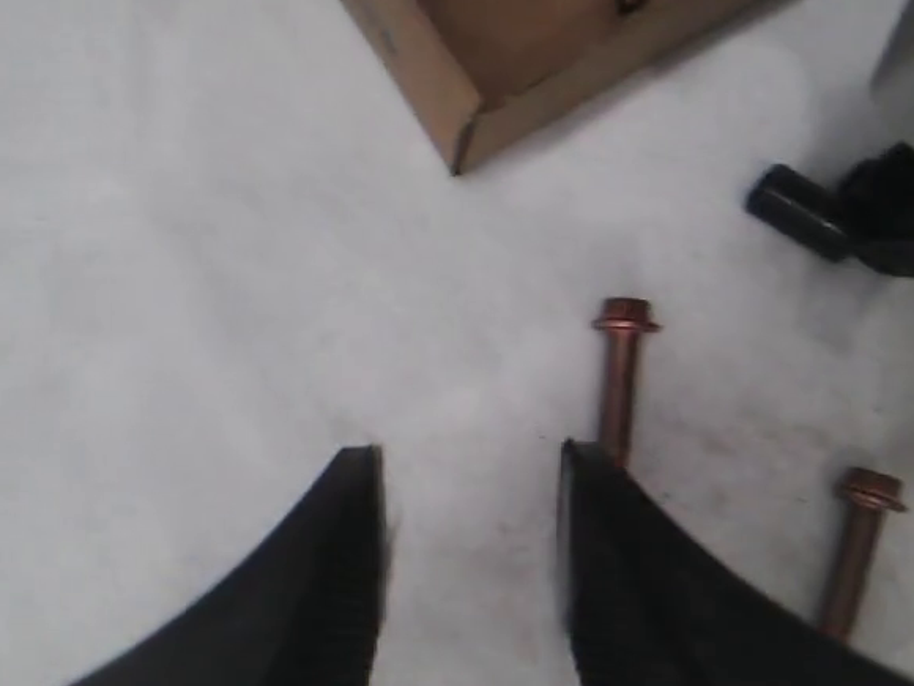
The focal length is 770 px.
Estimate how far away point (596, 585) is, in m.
0.093
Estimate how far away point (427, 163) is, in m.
0.247
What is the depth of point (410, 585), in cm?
22.6
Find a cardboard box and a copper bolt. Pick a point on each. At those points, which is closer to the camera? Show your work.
Cardboard box: at (492, 38), depth: about 25.4 cm
Copper bolt: at (870, 492), depth: about 23.1 cm
Compare the depths: 23.1 < 25.4
Answer: copper bolt
